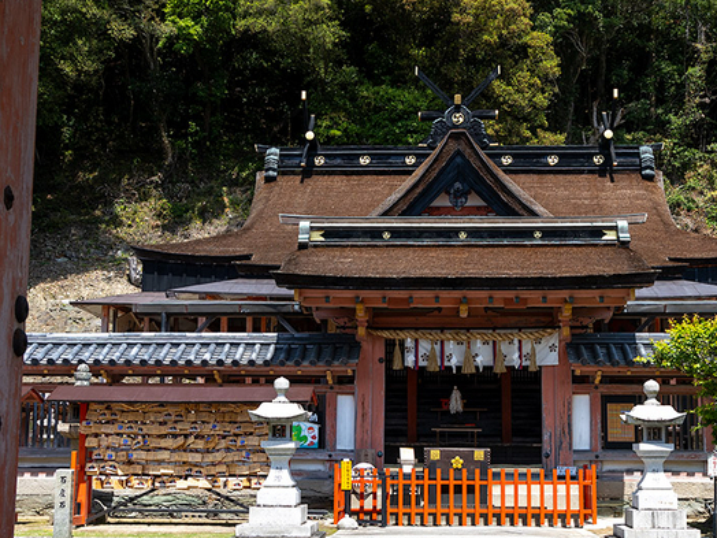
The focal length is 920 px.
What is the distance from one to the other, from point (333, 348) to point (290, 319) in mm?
2368

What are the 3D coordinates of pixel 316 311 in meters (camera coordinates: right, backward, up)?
(-0.59, -14.09, -0.65)

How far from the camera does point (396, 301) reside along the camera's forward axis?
44.3ft

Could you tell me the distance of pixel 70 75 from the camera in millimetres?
33864

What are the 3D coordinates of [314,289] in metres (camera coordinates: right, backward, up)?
(-0.59, -13.29, -0.30)

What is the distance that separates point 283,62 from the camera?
37.0 meters

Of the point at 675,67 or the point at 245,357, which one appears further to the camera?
the point at 675,67

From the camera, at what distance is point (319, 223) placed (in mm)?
14758

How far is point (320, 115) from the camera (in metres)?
35.5

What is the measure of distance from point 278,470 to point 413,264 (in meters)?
4.02

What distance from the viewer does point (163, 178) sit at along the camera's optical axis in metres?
37.2

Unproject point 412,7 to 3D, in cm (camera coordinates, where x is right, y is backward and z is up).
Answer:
(203, -3352, 937)

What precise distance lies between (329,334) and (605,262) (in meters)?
4.66

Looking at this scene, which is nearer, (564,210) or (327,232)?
(327,232)

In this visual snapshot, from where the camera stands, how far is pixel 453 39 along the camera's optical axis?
33671 mm

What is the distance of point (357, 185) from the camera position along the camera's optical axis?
21.5 m

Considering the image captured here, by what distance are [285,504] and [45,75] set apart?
26949 millimetres

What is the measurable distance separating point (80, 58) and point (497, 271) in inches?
955

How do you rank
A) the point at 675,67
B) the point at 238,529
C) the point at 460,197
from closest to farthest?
1. the point at 238,529
2. the point at 460,197
3. the point at 675,67

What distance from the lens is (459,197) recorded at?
17.7 meters

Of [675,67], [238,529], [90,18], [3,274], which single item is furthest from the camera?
[675,67]

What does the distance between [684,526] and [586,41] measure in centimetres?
3218

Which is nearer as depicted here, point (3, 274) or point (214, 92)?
point (3, 274)
